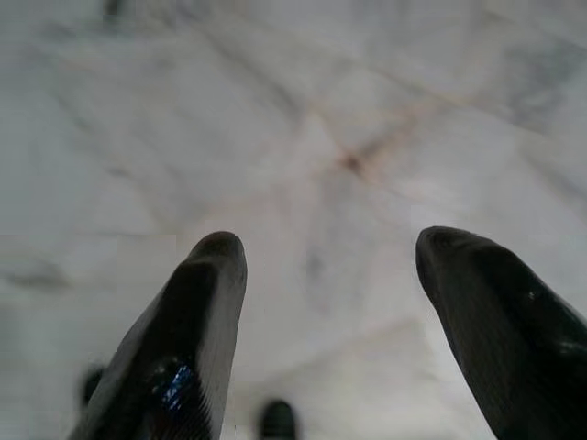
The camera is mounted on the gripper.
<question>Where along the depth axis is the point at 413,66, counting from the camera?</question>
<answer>83.3 centimetres</answer>
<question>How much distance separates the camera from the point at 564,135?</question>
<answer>81.0 centimetres</answer>
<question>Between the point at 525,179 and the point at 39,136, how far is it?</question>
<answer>105.9 centimetres</answer>
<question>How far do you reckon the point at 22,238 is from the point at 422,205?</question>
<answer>84.9 centimetres</answer>
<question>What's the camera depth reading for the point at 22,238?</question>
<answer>78.9 centimetres</answer>
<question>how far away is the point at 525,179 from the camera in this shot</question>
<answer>80.1 centimetres</answer>
